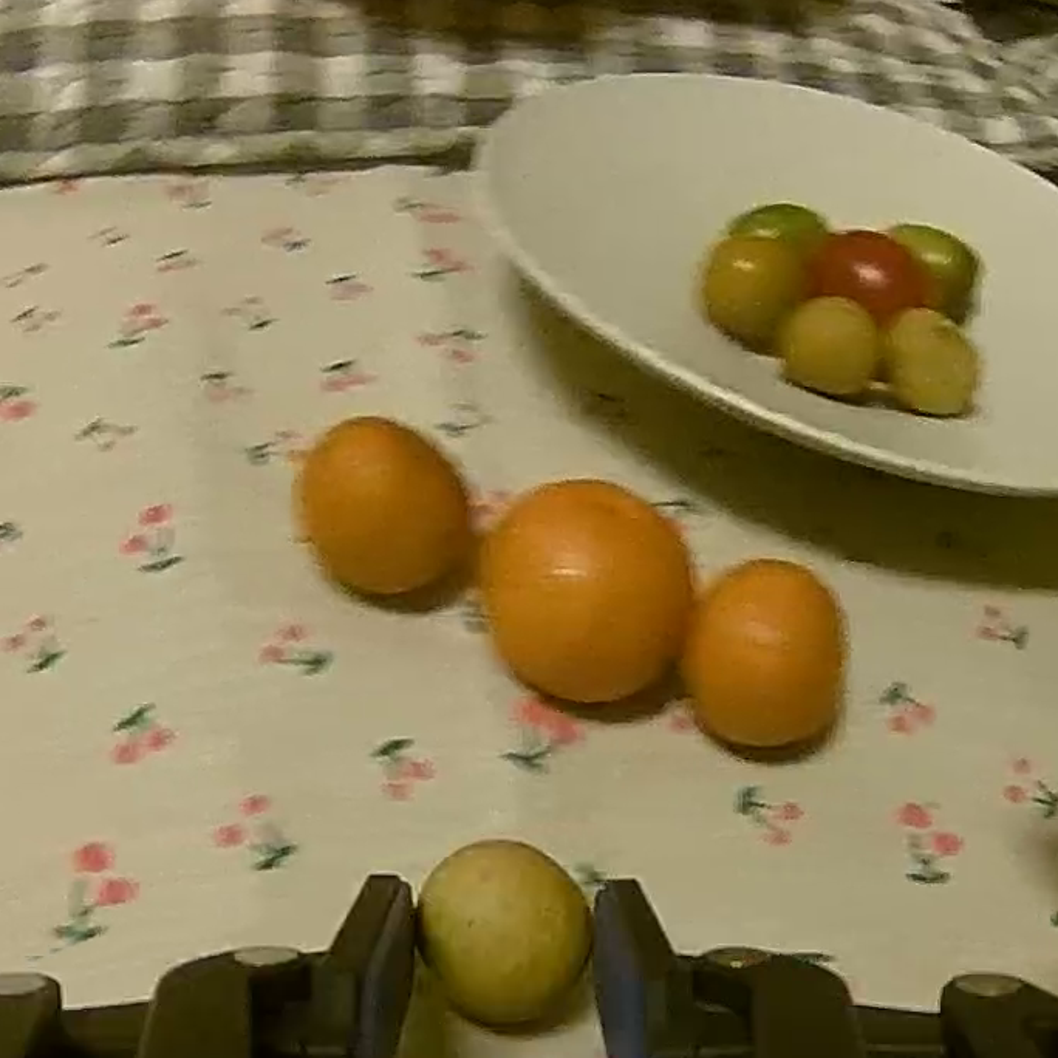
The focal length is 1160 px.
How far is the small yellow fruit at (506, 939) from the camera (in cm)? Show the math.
Real span ≈ 2.8 cm
Endpoints: (501, 840), (511, 1034)
Apparent span = √((511 − 501)² + (1034 − 840)²) = 194 px
Depth = focal length × real span ÷ apparent span = 1160 × 2.8 ÷ 194 = 16.7 cm
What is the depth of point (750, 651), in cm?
20.6
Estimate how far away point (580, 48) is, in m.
0.36
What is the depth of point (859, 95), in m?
0.38
